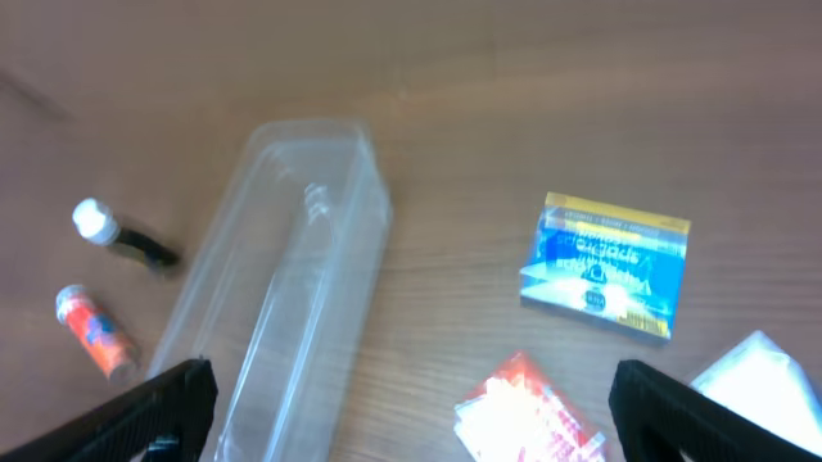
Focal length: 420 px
Swinging the camera to the right, is the container located at [270, 313] lost from view earlier or later than the middle of the current shot? Earlier.
A stop to keep the red packet located at [518, 425] from being shoved away by the gripper should go on which side of the red packet located at [518, 425], right or left, in the camera's view? Right.
Which side of centre would the container located at [270, 313] appear on in a copy of this photo wrongly mirrored left-to-right once, right or left? Right.
